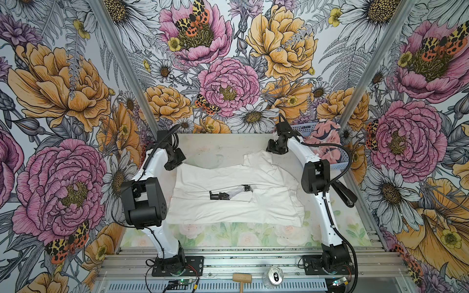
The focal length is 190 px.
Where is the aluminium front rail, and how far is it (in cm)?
(125, 264), 78.1 cm
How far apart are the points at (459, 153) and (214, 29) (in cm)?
98.5
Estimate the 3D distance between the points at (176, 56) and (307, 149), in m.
0.745
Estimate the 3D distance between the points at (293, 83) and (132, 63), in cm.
82.7
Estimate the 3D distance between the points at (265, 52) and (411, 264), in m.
1.083
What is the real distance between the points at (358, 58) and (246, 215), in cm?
93.5
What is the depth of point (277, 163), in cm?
109.6
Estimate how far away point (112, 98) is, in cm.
82.6
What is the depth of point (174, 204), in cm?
92.3
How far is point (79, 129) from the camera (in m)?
0.651
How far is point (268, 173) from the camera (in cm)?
103.4
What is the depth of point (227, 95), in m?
1.054
